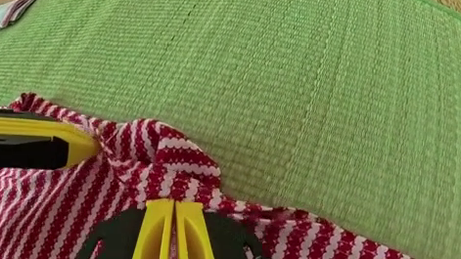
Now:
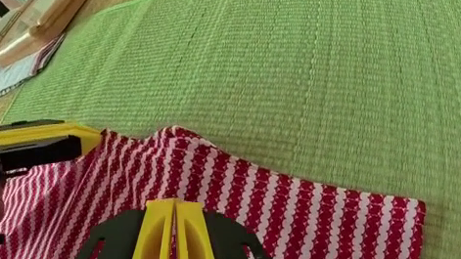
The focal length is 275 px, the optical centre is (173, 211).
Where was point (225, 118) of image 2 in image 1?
[215, 116]
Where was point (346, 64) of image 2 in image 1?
[354, 83]
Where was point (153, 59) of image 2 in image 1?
[141, 31]
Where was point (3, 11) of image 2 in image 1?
out of view
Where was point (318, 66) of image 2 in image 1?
[324, 79]
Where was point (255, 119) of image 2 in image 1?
[249, 124]
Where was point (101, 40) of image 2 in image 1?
out of view
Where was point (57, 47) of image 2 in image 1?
out of view
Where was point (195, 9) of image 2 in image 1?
out of view
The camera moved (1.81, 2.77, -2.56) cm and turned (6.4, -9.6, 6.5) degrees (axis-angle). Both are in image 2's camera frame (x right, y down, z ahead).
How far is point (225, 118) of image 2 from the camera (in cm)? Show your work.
In image 1: (215, 116)
Lens distortion: small
With the camera's turn undone = (215, 116) rotated by (-6.4, 9.6, -6.5) degrees = (252, 140)
Shift in x = 252 - 225 = 27 px
Pixels from centre = 252 - 173 = 79 px
Depth = (focal length * move right - pixels from centre * move ahead) / shift = (275 * 1.81 - 79 * (-2.56)) / 27 = (497.75 - (-202.24)) / 27 = 699.99 / 27 = 25.9 cm
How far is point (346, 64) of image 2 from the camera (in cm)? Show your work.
In image 1: (354, 83)
Lens distortion: too large to triangulate
Estimated depth ≈ 21.9 cm
